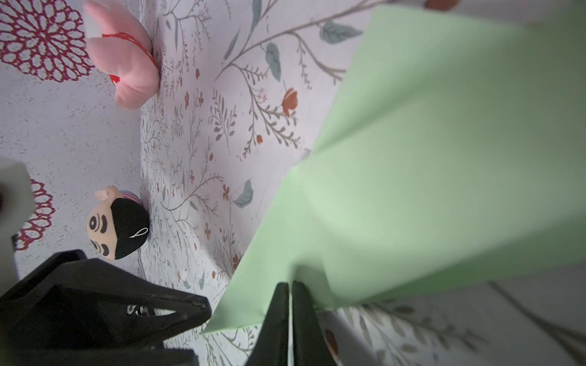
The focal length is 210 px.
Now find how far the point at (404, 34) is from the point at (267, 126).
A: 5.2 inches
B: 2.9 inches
B: 2.9 inches

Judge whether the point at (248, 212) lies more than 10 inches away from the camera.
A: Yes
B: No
B: No

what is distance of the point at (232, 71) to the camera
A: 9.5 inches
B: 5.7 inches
B: 5.7 inches

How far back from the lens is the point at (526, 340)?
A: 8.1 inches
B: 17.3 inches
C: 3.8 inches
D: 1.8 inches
D: 1.8 inches

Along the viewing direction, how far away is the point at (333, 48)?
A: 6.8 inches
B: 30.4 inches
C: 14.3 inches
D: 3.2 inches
D: 3.2 inches

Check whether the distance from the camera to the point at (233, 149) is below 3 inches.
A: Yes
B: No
B: No

